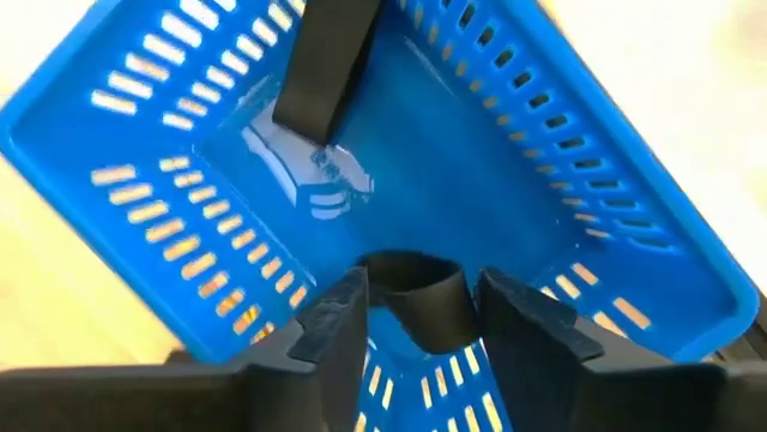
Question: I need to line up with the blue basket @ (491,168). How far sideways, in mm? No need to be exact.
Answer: right: 25 millimeters

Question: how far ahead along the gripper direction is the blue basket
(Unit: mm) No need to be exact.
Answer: 39 millimeters

